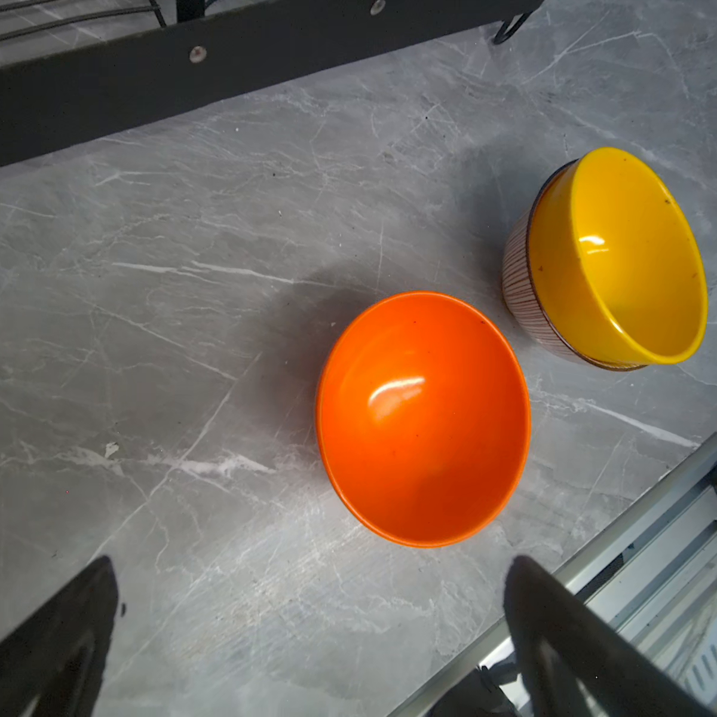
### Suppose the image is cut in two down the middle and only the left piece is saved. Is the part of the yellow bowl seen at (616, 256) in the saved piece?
No

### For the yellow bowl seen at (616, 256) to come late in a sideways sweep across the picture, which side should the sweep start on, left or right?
Left

